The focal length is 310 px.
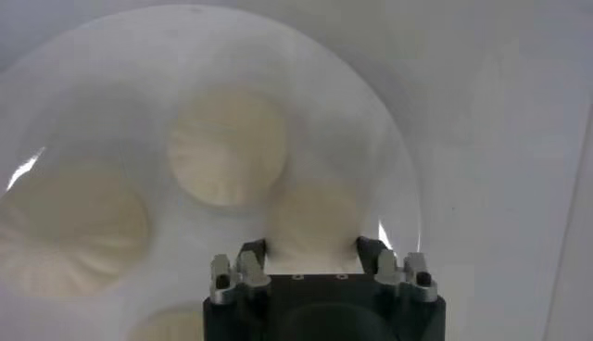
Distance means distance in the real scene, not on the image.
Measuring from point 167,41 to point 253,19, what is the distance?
56mm

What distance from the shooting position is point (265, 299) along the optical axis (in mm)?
146

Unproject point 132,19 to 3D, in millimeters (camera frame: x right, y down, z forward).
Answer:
(-100, -94, 182)

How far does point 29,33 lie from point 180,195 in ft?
0.449

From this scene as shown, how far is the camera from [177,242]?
0.215m

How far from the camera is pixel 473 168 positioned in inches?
11.11

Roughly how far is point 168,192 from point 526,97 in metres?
0.335

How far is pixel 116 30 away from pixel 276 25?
98 mm

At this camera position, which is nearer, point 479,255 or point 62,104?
point 62,104

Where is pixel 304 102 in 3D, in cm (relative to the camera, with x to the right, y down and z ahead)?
(0.4, -5.4, 22.5)

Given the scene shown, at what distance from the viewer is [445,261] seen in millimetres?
279

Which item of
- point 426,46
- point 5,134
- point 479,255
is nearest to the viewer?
point 5,134

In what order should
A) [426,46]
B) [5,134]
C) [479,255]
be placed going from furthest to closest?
[479,255]
[426,46]
[5,134]

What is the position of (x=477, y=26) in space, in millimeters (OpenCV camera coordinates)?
(163, -137, 276)

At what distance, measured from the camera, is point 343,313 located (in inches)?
5.12

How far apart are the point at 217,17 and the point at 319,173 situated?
0.419ft

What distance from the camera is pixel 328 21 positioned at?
0.240 meters

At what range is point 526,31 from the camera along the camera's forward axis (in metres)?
0.290

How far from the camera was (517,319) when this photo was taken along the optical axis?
0.308 m

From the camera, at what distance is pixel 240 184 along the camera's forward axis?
216mm

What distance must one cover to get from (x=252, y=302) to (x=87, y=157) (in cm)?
14.3

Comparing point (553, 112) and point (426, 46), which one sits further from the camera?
point (553, 112)

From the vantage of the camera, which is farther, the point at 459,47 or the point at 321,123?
the point at 459,47
